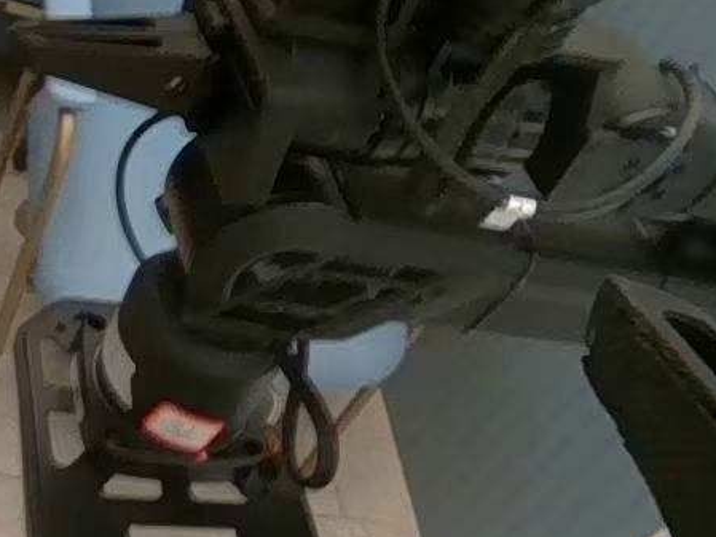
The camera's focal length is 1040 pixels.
Please estimate how far the surface at [512, 466] lies from the surface at [174, 453]. Give it in m. Number only. Answer: 1.199
Can you tell how far the surface at [535, 185] is from the camera, in m? Number only. Answer: 0.468
How far does the camera sit from the surface at [174, 453], in m? Number only. Answer: 0.525
I'm trying to tell which is farther from the camera, the surface at [86, 415] or the surface at [668, 408]. Answer: surface at [86, 415]
Give the depth of the surface at [232, 211] relative to the camera. Give it in m. Number only. Answer: 0.426
